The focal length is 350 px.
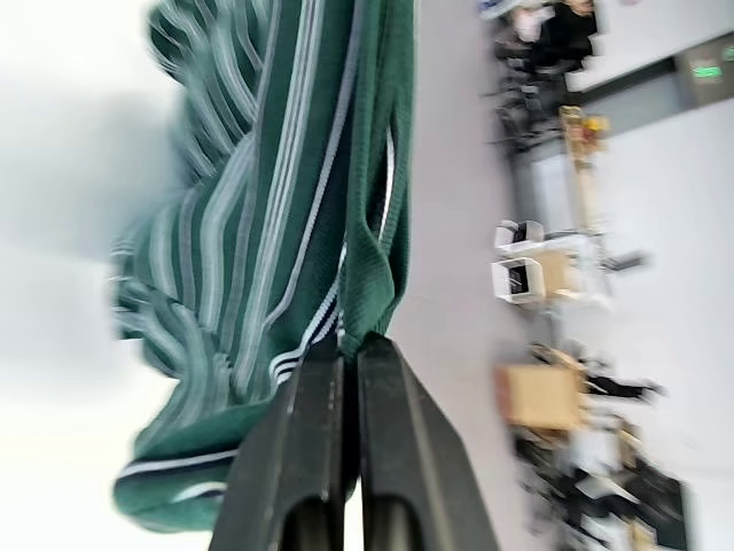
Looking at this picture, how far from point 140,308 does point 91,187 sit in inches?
5.04

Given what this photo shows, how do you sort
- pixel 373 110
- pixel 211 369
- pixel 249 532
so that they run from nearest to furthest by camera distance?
pixel 249 532, pixel 373 110, pixel 211 369

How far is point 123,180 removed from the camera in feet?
0.90

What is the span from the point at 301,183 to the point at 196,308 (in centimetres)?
10.8

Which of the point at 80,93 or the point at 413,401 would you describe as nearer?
the point at 413,401

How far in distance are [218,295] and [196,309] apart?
0.03m

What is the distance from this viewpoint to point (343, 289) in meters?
0.09

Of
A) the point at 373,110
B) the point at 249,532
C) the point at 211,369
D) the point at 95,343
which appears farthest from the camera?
the point at 95,343

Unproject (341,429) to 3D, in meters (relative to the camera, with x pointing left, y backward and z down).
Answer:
(0.004, -0.063, 0.024)

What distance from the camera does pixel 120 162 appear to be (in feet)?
0.90

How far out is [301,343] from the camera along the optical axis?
11.0cm

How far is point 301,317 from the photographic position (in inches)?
4.30

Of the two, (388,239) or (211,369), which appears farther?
(211,369)

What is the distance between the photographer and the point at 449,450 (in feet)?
0.20

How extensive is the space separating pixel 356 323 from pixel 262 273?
1.86 inches

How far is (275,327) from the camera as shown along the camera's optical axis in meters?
0.12

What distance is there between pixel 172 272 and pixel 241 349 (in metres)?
0.08

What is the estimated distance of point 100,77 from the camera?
27.0cm

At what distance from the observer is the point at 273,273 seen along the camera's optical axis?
11.3 centimetres

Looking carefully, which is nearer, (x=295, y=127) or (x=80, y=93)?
(x=295, y=127)

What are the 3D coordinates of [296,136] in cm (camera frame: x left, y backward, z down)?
(1.9, -9.9, -4.5)

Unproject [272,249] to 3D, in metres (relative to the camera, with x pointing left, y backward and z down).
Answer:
(0.030, -0.111, -0.015)

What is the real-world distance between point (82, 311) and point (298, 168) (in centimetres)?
22.9
